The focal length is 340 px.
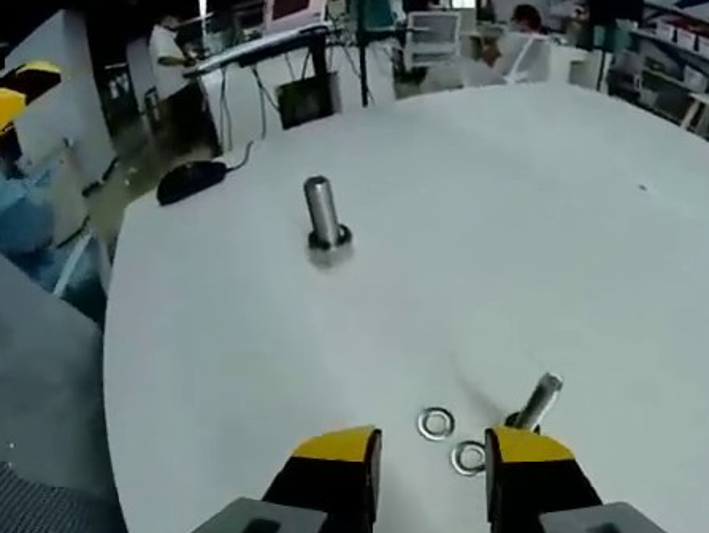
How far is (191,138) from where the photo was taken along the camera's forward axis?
3.187m

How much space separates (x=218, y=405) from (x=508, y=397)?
0.171 meters

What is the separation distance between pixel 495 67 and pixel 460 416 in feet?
7.422

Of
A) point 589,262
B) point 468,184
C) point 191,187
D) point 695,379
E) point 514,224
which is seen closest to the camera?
point 695,379

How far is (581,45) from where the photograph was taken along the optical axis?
292.6 cm

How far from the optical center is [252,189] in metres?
0.390

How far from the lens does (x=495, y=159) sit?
0.366 meters

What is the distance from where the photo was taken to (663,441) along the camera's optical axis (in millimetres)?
104

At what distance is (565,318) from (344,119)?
0.490 metres

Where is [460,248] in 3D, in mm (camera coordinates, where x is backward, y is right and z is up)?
(-252, 83, 15)

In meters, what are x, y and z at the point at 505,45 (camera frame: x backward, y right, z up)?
(-1.625, 0.866, 1.433)

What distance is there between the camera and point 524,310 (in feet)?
0.643

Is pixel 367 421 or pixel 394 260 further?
pixel 394 260

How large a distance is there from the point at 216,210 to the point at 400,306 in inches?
10.41

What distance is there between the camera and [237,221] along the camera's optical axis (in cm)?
33.9

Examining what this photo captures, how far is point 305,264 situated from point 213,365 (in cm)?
10.7

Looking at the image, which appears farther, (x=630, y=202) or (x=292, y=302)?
(x=630, y=202)

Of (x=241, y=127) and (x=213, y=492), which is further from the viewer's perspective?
(x=241, y=127)

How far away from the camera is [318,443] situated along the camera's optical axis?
0.095 meters

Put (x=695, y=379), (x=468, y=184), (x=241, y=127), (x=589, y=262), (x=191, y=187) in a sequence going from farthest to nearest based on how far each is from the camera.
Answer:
(x=241, y=127), (x=191, y=187), (x=468, y=184), (x=589, y=262), (x=695, y=379)

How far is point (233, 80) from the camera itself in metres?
1.602

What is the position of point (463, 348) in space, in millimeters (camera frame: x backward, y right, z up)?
(-185, 64, -48)

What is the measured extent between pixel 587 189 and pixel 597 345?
21.7 cm
